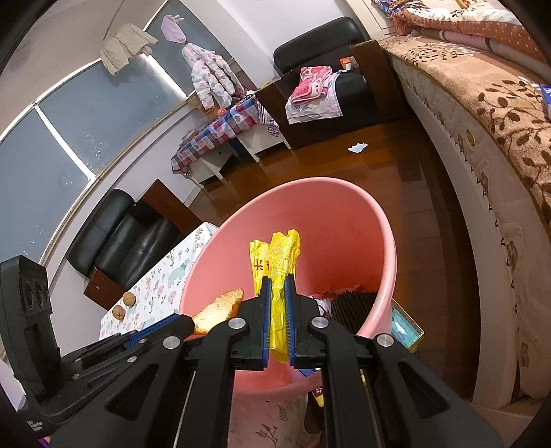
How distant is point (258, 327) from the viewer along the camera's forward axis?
79 mm

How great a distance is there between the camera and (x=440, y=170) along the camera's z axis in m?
0.698

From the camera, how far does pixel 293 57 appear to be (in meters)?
1.358

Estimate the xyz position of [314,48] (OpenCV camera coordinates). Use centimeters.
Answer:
(30.3, -142.4, 122.9)

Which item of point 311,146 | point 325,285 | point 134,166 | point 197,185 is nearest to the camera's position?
point 325,285

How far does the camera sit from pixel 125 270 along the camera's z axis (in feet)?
3.692

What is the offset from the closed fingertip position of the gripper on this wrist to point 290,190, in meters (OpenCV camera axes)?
(0.015, -0.079, 0.118)

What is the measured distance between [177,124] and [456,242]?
2.718 metres

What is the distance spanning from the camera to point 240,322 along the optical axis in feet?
0.259

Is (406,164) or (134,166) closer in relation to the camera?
(406,164)

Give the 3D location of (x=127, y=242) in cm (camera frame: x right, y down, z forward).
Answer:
(-115.8, 12.3, 135.4)

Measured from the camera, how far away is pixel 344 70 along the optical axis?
109.5 cm

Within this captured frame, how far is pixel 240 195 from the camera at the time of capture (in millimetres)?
1639

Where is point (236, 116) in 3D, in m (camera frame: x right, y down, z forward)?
(-0.311, -0.857, 1.482)

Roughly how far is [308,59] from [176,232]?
168.4cm

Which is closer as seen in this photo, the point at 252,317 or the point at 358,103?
the point at 252,317

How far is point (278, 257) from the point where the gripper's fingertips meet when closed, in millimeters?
19

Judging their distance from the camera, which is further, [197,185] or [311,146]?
[197,185]

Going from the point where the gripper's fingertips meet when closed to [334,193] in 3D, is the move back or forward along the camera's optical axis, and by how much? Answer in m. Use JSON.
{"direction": "forward", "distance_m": 0.081}

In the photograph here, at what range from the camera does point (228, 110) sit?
4.941ft

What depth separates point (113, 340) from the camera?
0.401ft

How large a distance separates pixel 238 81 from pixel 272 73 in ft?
1.087

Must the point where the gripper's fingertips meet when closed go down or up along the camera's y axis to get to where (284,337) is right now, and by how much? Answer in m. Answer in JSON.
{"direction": "down", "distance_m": 0.020}

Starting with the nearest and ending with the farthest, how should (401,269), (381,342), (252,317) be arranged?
(381,342) < (252,317) < (401,269)

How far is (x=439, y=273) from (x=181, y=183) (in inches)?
94.27

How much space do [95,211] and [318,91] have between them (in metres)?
1.952

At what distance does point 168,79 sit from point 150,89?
1.125 ft
